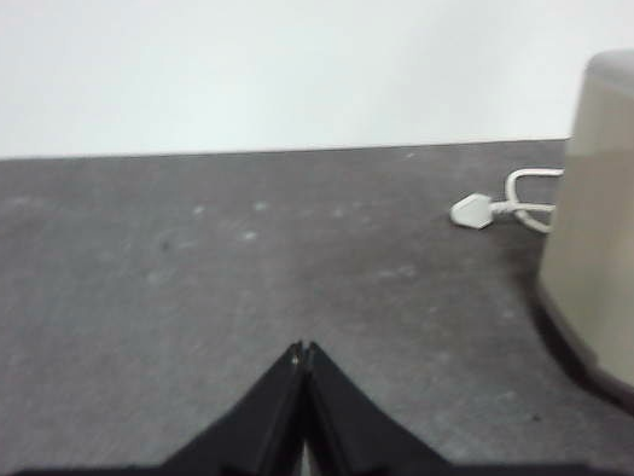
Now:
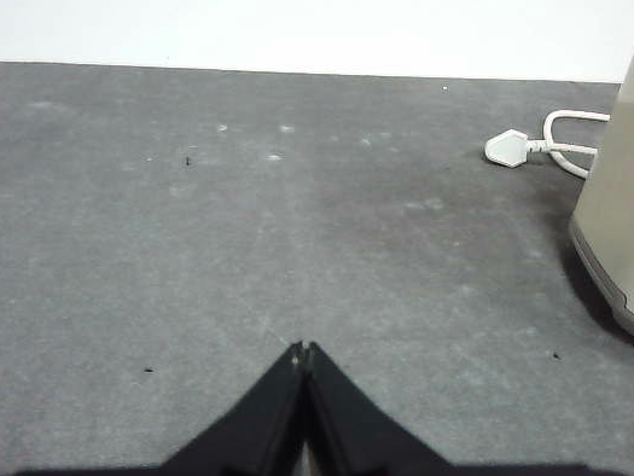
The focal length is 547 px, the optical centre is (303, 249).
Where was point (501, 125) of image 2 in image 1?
[466, 188]
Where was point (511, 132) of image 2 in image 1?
[475, 195]
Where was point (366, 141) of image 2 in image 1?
[338, 213]
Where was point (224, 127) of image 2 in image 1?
[199, 209]
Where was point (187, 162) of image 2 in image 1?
[165, 247]
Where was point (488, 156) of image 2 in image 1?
[455, 219]
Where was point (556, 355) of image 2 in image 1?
[536, 418]
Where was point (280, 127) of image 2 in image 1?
[255, 205]
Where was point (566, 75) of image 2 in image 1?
[524, 136]
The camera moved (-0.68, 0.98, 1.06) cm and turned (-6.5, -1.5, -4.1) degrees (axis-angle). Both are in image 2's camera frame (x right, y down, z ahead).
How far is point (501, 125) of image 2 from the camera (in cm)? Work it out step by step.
In image 1: (466, 188)
Lens distortion: small
With the camera's turn undone = (466, 188) rotated by (6.5, 1.5, 4.1) degrees = (491, 136)
Parallax in y = 136 - 125 = 11 px
Pixels from centre = 136 - 249 = -113 px
Depth = (focal length * move down - pixels from centre * move ahead) / parallax = (547 * 0.98 - (-113) * 1.06) / 11 = (536.06 - (-119.78)) / 11 = 655.84 / 11 = 59.6 cm
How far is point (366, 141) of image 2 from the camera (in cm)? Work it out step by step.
In image 1: (338, 213)
Lens distortion: small
With the camera's turn undone = (338, 213) rotated by (6.5, 1.5, 4.1) degrees = (358, 153)
Parallax in y = 153 - 141 = 12 px
Pixels from centre = 153 - 249 = -96 px
Depth = (focal length * move down - pixels from centre * move ahead) / parallax = (547 * 0.98 - (-96) * 1.06) / 12 = (536.06 - (-101.76)) / 12 = 637.82 / 12 = 53.2 cm
